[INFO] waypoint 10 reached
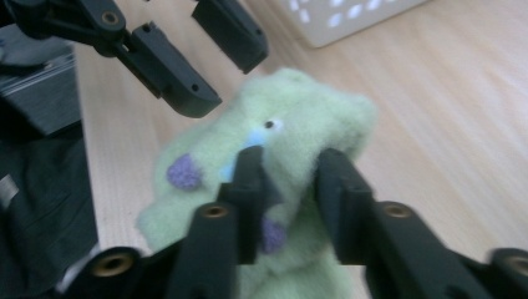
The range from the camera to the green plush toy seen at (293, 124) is 94 mm.
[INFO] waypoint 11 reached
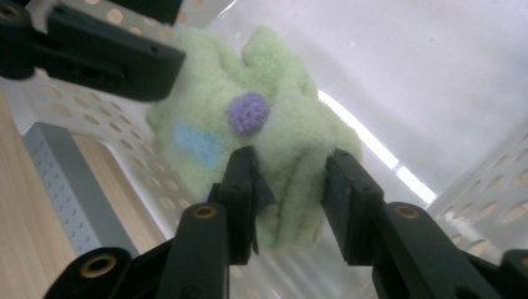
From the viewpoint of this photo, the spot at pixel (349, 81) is 160 mm away.
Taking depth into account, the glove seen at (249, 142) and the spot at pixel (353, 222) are 42 mm apart.
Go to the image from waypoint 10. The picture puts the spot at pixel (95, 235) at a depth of 251 mm.
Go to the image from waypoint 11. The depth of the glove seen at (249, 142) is 94 mm.
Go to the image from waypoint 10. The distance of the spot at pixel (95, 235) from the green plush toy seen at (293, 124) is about 246 mm.
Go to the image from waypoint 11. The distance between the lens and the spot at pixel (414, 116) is 145 mm.
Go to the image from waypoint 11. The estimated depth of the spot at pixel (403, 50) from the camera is 154 mm.
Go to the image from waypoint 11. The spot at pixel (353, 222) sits 72 mm from the camera.
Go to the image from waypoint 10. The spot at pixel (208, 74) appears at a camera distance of 198 mm.
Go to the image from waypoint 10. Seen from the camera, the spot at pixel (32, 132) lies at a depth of 396 mm.
